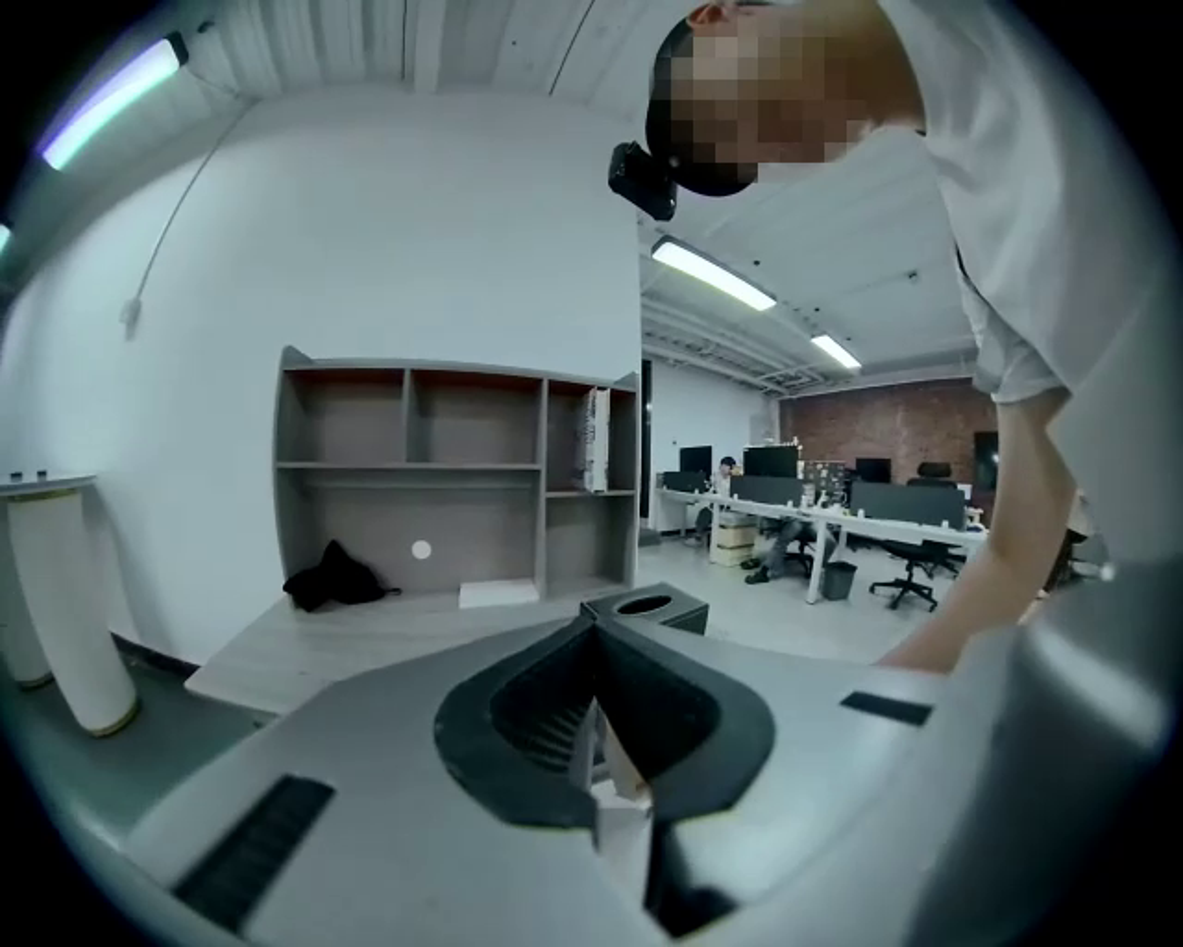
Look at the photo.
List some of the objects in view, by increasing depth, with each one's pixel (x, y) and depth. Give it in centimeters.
- gray tissue box: [664, 603]; 49.3 cm
- white box: [594, 430]; 65.5 cm
- white box: [520, 590]; 69.7 cm
- black trash bin: [838, 578]; 192.2 cm
- black computer monitor: [769, 461]; 248.0 cm
- black office chair: [803, 553]; 278.4 cm
- black computer monitor: [697, 459]; 357.0 cm

